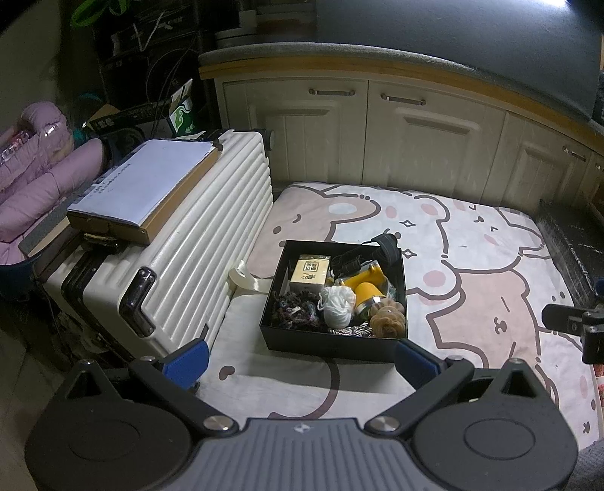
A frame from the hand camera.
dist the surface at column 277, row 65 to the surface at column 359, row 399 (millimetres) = 639
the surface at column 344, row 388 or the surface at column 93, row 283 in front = surface at column 93, row 283
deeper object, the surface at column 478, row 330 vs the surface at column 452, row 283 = surface at column 452, row 283
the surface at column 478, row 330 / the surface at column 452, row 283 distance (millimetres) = 105
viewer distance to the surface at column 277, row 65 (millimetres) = 485
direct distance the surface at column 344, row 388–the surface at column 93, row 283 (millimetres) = 338
